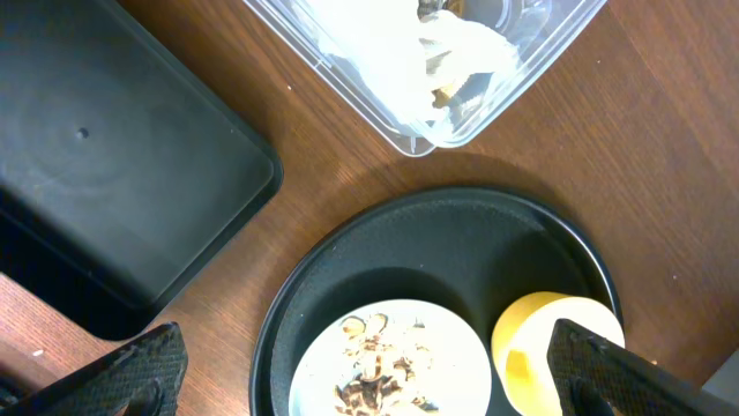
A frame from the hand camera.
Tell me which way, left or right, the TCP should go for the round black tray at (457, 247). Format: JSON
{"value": "right"}
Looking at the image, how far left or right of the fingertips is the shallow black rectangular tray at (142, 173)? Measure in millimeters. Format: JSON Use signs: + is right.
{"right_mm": -179}
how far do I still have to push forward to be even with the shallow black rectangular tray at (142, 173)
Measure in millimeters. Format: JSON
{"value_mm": 203}
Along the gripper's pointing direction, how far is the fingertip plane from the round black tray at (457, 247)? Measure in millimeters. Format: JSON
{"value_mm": 225}
